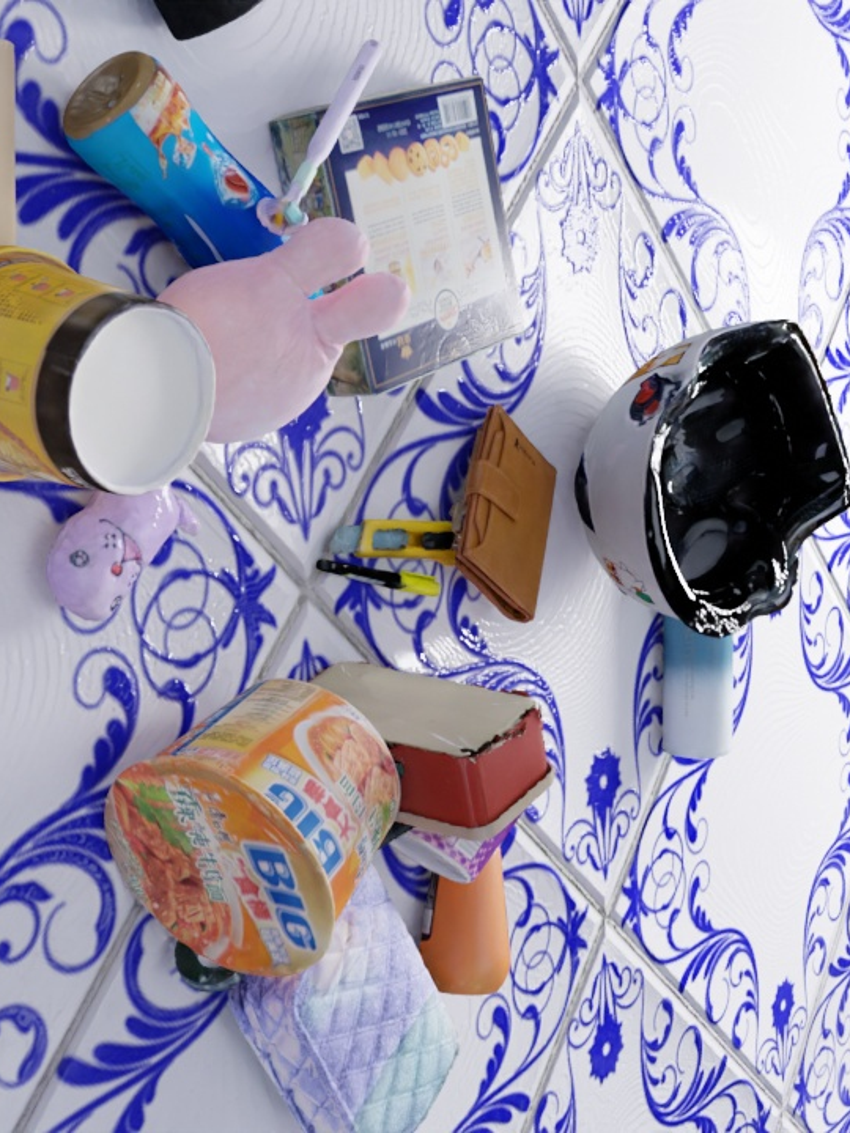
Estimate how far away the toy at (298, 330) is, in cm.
81.5
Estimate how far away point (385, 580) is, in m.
0.982
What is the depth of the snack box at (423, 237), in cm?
96.5
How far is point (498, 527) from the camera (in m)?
1.056
